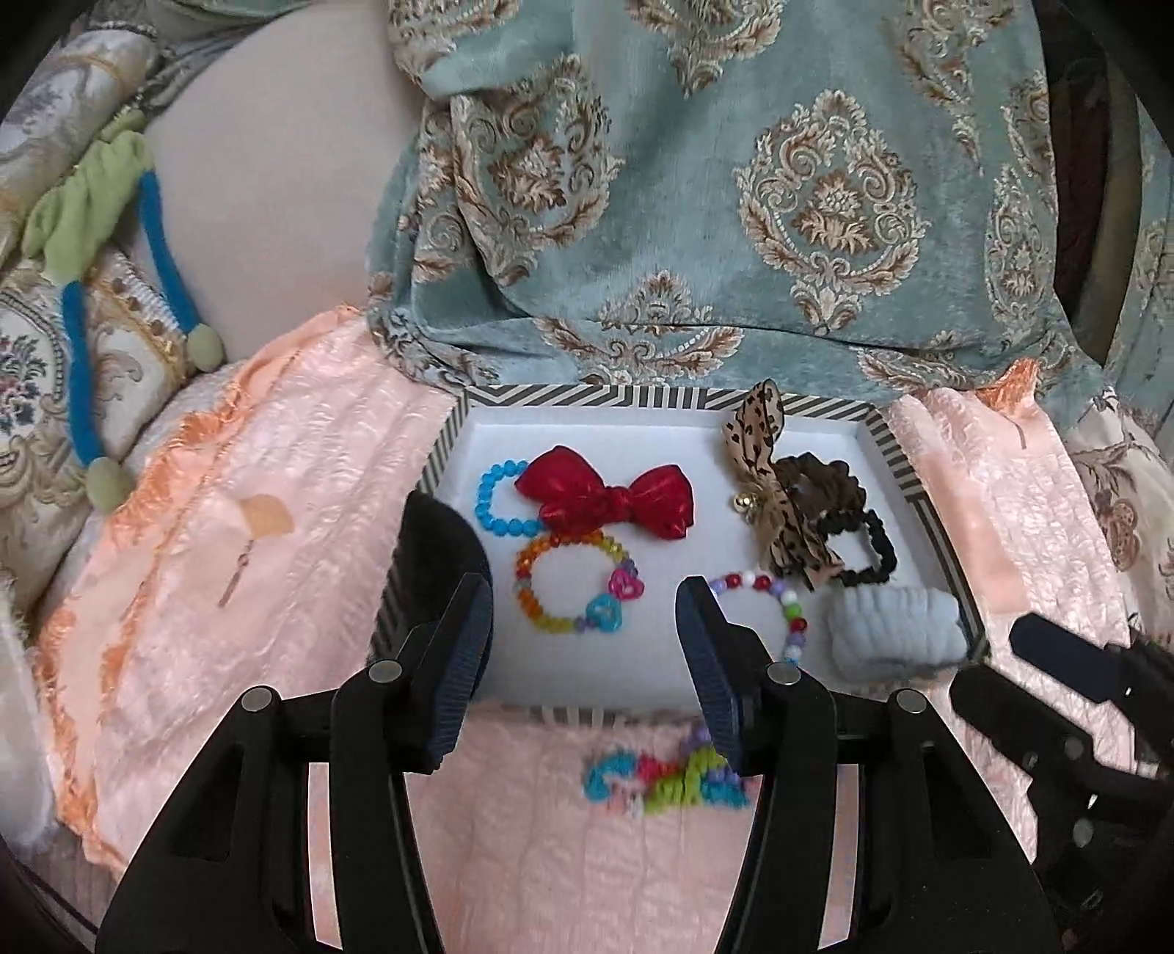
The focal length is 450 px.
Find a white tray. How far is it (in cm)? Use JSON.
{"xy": [625, 432], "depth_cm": 33.6}
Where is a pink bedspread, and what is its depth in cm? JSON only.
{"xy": [283, 488], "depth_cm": 30.7}
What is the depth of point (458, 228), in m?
0.365
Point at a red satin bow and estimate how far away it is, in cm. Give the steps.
Location: (572, 494)
Opposite edges: (516, 481), (693, 511)
Size in pixels = sqrt((693 - 516)^2 + (511 - 481)^2) = 180 px
True size: about 11.0 cm
Distance = focal length * true size / size in pixels = 450 * 11.0 / 180 = 27.5 cm
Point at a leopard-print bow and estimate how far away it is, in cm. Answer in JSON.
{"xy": [789, 541], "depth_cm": 24.4}
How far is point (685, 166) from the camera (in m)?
0.339
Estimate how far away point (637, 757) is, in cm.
18.1
